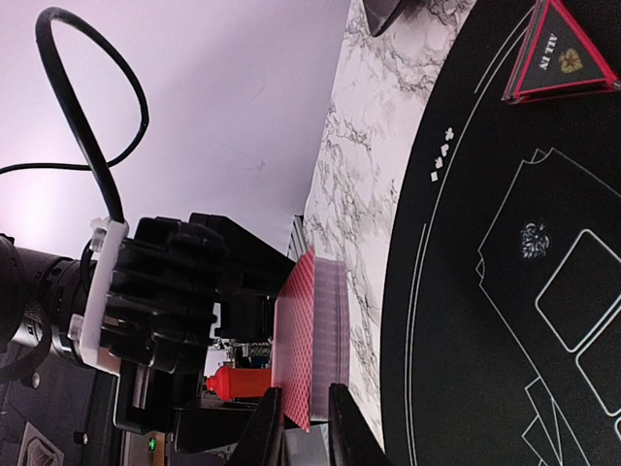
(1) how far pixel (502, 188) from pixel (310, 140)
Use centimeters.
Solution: 45.1 cm.
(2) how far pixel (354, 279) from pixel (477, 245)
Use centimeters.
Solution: 19.3 cm.
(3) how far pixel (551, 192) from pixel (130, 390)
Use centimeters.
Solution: 20.7 cm.
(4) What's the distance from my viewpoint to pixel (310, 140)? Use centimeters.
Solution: 57.7 cm.
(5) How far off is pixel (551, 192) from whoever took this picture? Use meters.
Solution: 0.125 m.
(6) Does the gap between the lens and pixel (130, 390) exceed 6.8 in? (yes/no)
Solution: No.
